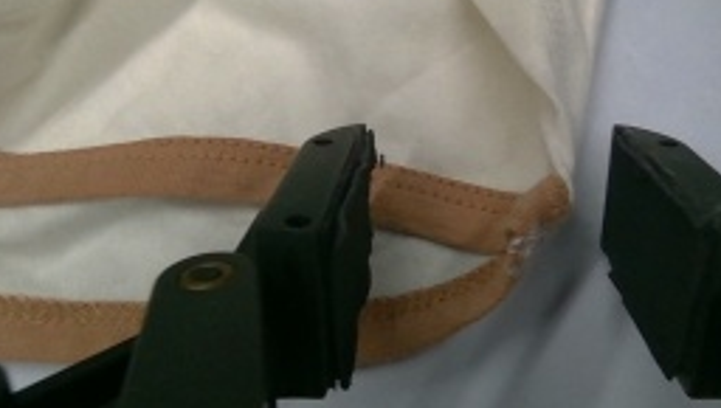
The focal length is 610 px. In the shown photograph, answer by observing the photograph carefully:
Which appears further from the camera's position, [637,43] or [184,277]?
[637,43]

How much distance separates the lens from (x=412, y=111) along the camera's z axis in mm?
108

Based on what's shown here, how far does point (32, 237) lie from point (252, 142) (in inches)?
1.66

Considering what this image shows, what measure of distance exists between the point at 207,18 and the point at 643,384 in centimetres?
10.7

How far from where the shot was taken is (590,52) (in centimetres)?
10.9

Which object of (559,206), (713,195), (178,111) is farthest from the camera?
(178,111)

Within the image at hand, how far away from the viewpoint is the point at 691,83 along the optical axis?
11.9cm

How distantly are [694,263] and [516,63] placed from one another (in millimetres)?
54

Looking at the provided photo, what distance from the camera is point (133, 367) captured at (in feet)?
0.20

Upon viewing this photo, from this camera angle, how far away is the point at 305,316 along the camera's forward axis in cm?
7.4

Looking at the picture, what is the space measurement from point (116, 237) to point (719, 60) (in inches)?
4.88

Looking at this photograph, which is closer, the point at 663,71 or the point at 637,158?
the point at 637,158

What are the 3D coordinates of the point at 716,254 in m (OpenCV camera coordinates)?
(0.039, 0.006, 0.062)

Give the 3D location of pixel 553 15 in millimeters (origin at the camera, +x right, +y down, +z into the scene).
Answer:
(35, -34, 106)

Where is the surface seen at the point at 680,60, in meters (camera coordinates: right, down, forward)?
(0.068, -0.030, 0.121)

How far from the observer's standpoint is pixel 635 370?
102mm

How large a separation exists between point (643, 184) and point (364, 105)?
53 mm

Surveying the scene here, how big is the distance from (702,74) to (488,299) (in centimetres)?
7.0

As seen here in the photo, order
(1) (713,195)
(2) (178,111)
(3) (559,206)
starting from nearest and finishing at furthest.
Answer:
(1) (713,195), (3) (559,206), (2) (178,111)

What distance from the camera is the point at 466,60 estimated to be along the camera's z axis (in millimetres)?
110

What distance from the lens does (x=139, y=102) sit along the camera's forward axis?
12.0 centimetres

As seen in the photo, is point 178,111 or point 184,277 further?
point 178,111

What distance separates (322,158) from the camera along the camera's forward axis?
0.282ft
